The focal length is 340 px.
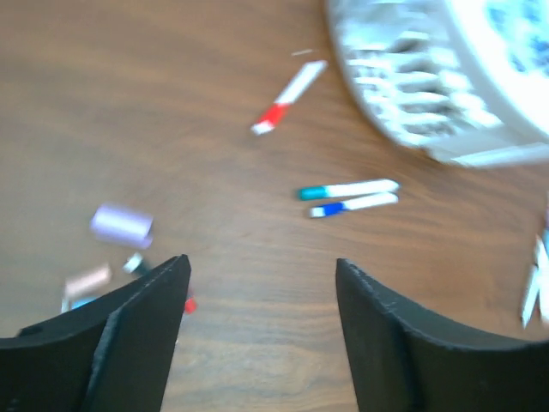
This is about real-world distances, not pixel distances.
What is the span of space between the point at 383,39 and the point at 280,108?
0.381 ft

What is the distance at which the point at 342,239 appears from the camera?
0.35 m

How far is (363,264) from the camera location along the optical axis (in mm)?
360

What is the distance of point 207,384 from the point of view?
0.925ft

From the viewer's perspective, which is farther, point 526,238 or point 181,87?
point 526,238

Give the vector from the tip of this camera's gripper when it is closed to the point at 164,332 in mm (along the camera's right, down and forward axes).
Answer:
(-33, 19, -31)

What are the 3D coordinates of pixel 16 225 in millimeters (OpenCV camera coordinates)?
(-192, 12, 241)

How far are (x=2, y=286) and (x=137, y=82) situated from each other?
0.613ft

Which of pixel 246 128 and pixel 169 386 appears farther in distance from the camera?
pixel 246 128

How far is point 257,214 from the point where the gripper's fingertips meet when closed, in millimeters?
171

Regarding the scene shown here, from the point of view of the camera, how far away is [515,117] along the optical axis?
25.6cm

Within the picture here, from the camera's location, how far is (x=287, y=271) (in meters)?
0.32

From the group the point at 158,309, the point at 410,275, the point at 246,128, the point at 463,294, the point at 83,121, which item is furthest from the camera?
the point at 463,294

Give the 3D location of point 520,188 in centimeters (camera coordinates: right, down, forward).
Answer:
(35.4, -3.0, 48.8)

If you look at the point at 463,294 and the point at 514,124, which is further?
the point at 463,294

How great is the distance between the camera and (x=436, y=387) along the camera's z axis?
5.9cm

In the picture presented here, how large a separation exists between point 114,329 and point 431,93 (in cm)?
31.5

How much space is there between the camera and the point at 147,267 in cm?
26.8

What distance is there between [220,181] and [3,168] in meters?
0.16

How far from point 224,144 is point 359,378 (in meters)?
0.24

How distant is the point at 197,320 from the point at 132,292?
20.2 cm

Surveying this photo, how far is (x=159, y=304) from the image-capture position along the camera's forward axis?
11.2 cm

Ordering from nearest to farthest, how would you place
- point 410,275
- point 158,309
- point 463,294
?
point 158,309 < point 410,275 < point 463,294

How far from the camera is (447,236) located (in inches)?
16.36

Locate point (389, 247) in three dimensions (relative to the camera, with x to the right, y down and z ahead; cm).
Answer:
(12.3, 4.4, 37.6)

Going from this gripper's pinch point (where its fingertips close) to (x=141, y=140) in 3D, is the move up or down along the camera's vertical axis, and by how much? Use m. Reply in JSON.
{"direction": "up", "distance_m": 0.082}

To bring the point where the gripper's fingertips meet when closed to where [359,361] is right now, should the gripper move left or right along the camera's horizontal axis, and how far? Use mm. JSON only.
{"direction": "right", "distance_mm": 35}
